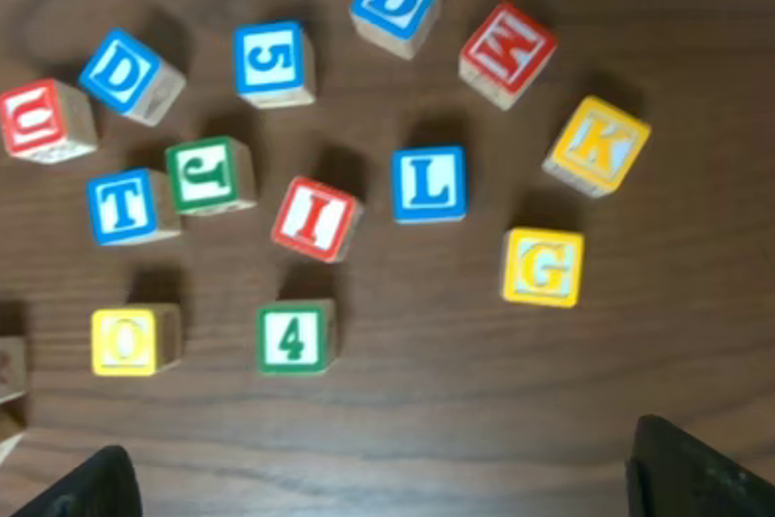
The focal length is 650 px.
Operator: sideways and vertical correction to aim the gripper at the block at (x=601, y=141) (inches)? Leave out the unit. Positive means right and down.
Robot: [3.8, -0.1]
Operator: How far forward along the gripper's axis does the block at (x=601, y=141) sit relative to the gripper's fingertips (inches)? Leave out the unit.
Robot: 7.4
